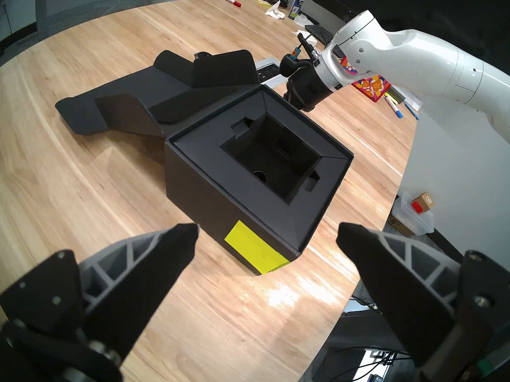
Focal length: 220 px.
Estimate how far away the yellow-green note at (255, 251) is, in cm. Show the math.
Real span ≈ 8.1 cm
Opposite edges: (230, 230), (277, 269)
Apparent span = sqrt((277 - 230)^2 + (269 - 230)^2) = 61 px
Depth = focal length * real span / apparent span = 220 * 8.1 / 61 = 29.2 cm
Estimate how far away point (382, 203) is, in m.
0.57
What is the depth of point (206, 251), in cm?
34.7
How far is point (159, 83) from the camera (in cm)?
50.2
